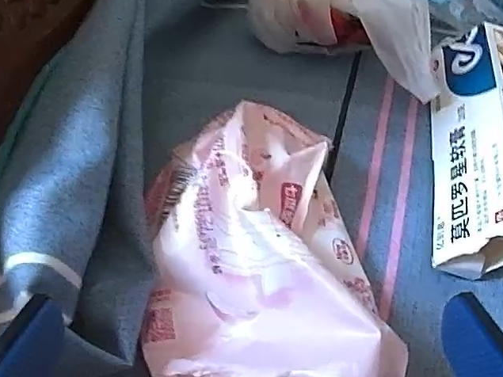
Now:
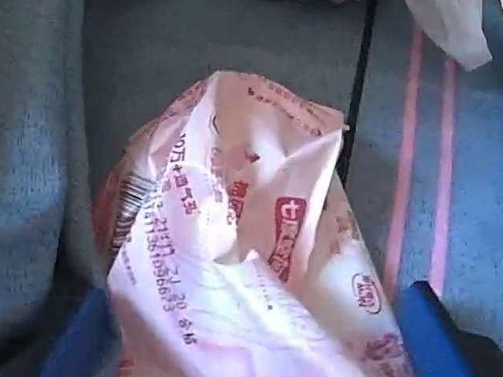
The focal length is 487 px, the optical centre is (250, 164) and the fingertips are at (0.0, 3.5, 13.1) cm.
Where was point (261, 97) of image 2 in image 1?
[272, 121]
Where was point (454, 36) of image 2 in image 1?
[411, 77]
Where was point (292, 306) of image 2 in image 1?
[292, 236]
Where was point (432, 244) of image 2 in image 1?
[393, 224]
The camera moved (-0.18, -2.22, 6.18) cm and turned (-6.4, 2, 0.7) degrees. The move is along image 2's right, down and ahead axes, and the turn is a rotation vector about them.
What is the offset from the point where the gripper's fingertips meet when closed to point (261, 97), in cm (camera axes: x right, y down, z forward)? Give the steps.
Match in image 1: (272, 121)
Lens distortion: small
With the camera's turn undone = (272, 121) rotated by (6.4, -2, -0.7) degrees = (254, 65)
Shift in y = 65 − 97 = -32 px
Pixels from centre = 65 − 164 = -99 px
Depth = (focal length × move down − pixels from centre × move ahead) ÷ shift = (487 × (-2.22) − (-99) × 6.18) ÷ (-32) = (-1081.14 − (-611.82)) ÷ (-32) = -469.32 ÷ (-32) = 14.7 cm
Right of the camera = (x − centre x) × depth ÷ focal length = (261 − 250) × 14.7 ÷ 487 = 0.3 cm
Down from the camera = (y − centre y) × depth ÷ focal length = (97 − 164) × 14.7 ÷ 487 = -2.0 cm
From the fingertips = (right, down, depth) − fingertips = (0.3, -2.0, 14.7) − (0.0, 3.5, 13.1) = (0.3, -5.5, 1.6) cm
Between the fingers? no
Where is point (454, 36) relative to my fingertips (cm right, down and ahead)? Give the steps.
Match in image 1: (411, 77)
Lens distortion: too large to triangulate
Estimated depth ≈ 15.1 cm
Right of the camera ≈ 6.9 cm
Down from the camera ≈ -4.4 cm
From the fingertips = (right, down, depth) − fingertips = (6.9, -4.4, 15.1) − (0.0, 3.5, 13.1) = (6.9, -7.9, 2.0) cm
Between the fingers? no
